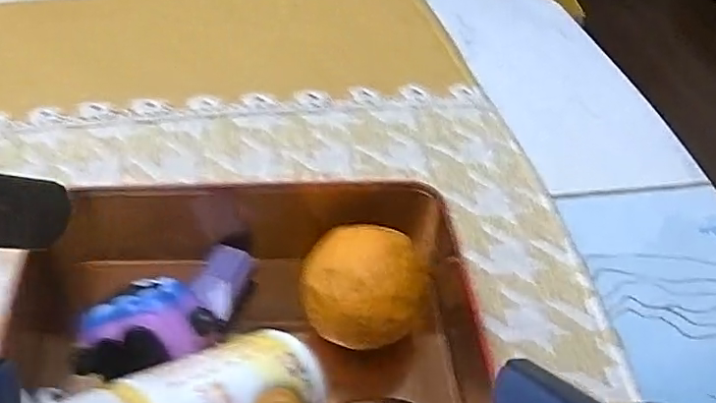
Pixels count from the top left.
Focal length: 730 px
**Question:** I need the width of the orange round fruit at <364, 275>.
**Answer:** about 2.1 in

**Question:** What's the depth of the orange round fruit at <364, 275> in this frame?
**Answer:** about 11.6 in

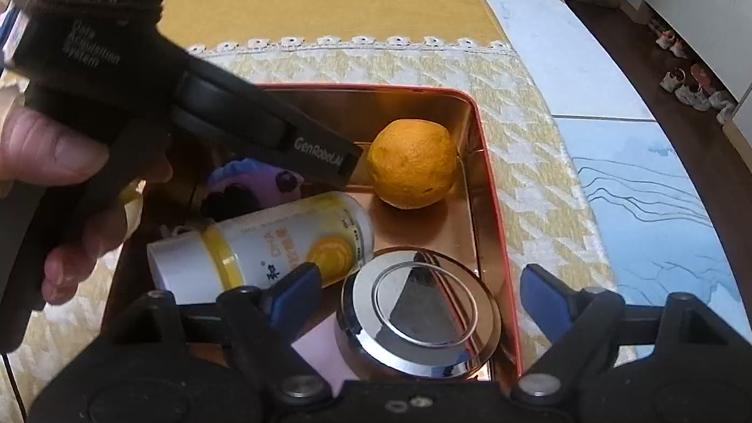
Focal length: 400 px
**Question:** What's the depth of the orange round fruit at <414, 155> in this frame?
**Answer:** about 8.5 in

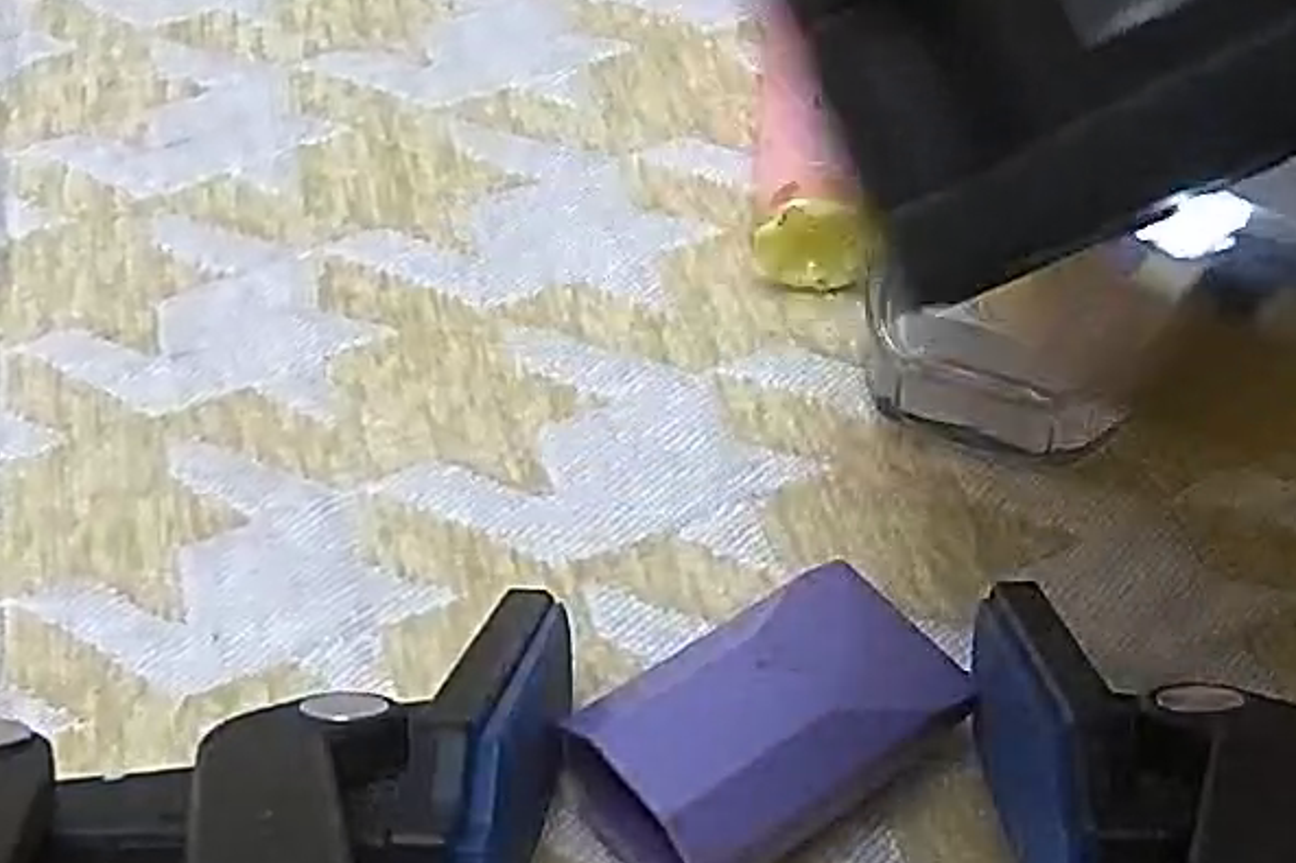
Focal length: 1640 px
**Question:** What's the depth of the small purple rectangular block in this frame?
**Answer:** about 6.1 in

